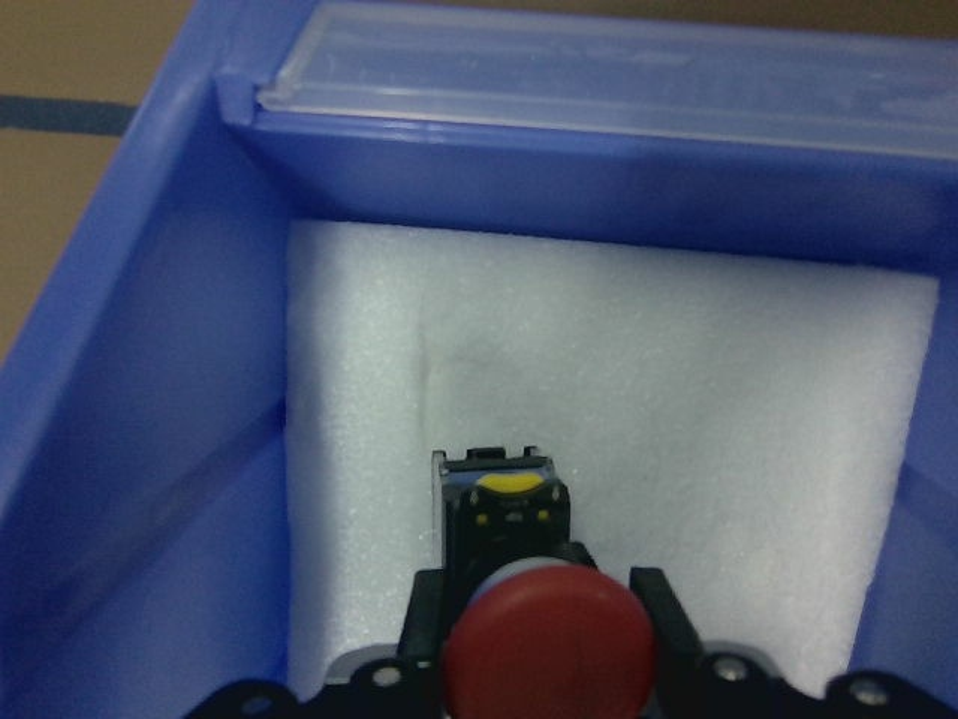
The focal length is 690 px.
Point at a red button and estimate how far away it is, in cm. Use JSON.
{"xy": [557, 643], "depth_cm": 11.6}
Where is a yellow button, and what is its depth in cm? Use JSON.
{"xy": [520, 483], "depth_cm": 15.5}
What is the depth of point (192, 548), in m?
0.155
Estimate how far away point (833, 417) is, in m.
0.187
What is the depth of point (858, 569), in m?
0.196
